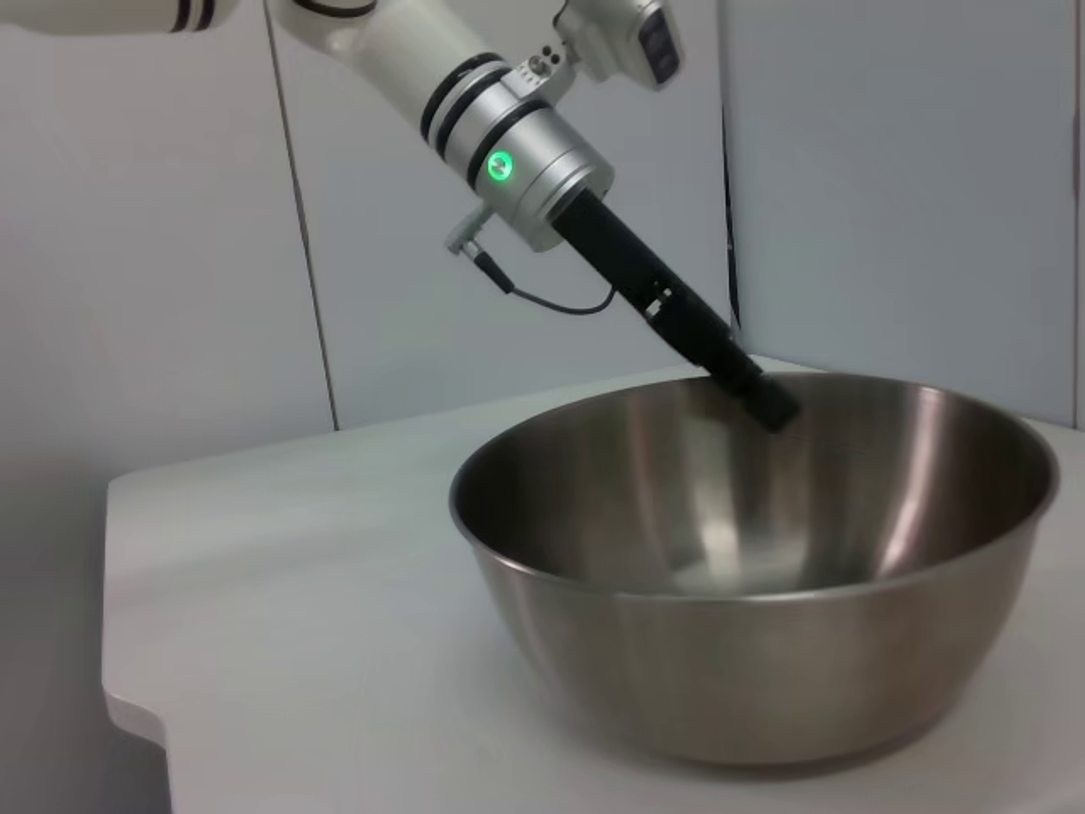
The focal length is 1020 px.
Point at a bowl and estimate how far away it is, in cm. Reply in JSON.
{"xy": [763, 626], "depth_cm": 30.8}
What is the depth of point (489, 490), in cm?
44.1
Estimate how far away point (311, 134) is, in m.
0.83
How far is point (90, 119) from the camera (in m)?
0.77
